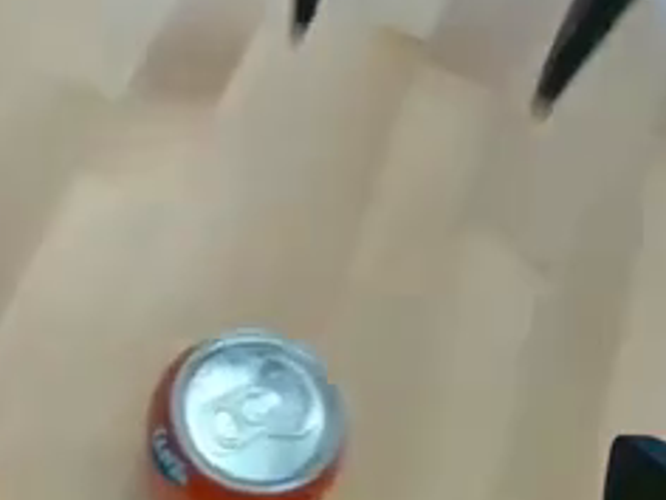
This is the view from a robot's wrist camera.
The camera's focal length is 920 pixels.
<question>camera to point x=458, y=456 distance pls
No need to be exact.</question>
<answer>about 0.42 m</answer>
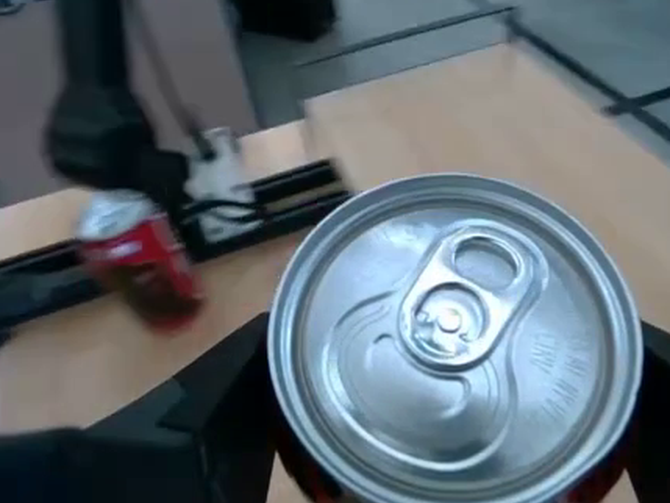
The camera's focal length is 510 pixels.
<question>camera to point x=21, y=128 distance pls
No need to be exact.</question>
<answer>about 1.77 m</answer>
